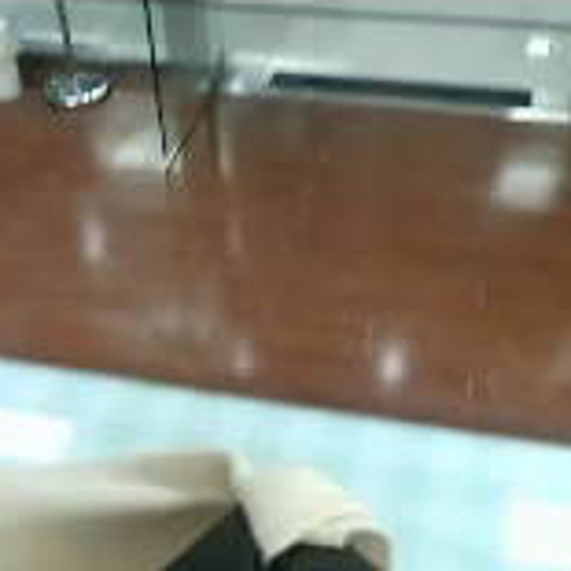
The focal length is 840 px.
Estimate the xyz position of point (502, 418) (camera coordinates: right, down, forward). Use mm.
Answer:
(236, 144, 916)

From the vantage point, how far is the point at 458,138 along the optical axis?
1.367 metres

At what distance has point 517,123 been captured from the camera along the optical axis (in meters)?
1.397

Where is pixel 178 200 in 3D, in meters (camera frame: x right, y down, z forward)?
(-0.156, -0.123, 1.241)

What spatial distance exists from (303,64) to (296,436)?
86.0 centimetres

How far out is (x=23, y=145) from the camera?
1.364m

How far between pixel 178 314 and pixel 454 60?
2.423ft

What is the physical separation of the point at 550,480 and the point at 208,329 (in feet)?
1.407

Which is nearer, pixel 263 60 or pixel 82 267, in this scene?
pixel 82 267

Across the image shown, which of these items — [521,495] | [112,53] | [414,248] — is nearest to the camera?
[521,495]

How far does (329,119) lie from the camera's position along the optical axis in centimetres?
142.3

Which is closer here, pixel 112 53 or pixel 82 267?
pixel 82 267

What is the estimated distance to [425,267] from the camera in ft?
3.665

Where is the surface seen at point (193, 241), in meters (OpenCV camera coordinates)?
(-0.127, -0.061, 1.167)

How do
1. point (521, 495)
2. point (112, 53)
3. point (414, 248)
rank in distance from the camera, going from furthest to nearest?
point (112, 53), point (414, 248), point (521, 495)

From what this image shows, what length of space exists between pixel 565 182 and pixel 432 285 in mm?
319

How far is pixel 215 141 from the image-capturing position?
1.372 meters

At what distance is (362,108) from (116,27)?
51.4 centimetres

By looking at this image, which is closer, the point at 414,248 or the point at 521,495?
the point at 521,495

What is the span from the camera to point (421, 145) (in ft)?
4.432

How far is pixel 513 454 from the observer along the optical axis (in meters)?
0.875

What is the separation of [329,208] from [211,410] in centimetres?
41.3

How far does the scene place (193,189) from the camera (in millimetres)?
1264
